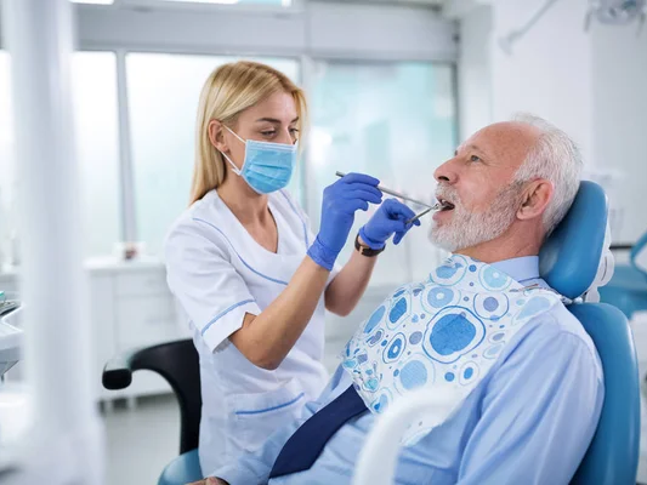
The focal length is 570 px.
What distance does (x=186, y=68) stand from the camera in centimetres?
367

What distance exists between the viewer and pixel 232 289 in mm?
1184

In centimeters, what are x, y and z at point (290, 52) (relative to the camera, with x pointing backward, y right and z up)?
(-380, -22, 128)

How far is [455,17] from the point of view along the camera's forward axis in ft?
13.3

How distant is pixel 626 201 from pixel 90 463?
4545 mm

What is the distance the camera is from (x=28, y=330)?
0.33m

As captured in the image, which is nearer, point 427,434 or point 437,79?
point 427,434

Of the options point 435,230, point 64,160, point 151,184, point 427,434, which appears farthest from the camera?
point 151,184

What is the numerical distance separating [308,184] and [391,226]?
2684 mm

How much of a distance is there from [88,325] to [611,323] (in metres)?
0.88

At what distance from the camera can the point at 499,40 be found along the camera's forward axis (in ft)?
12.5

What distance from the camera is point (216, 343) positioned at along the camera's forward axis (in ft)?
3.80

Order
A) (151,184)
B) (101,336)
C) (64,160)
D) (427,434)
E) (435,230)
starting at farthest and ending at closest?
(151,184)
(101,336)
(435,230)
(427,434)
(64,160)

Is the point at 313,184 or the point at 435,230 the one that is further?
the point at 313,184

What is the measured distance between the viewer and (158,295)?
10.2ft

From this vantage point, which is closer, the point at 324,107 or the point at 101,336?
the point at 101,336

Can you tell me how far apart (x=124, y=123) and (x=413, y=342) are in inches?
114

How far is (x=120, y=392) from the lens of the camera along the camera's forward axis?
3.04m

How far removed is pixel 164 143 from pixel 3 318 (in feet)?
8.97

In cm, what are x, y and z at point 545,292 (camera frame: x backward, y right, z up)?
(-104, 41, -9)

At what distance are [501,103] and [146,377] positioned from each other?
2.87 meters

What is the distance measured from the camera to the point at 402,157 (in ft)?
13.6

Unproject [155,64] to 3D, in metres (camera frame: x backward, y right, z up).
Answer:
(-3.61, -1.07, 1.13)
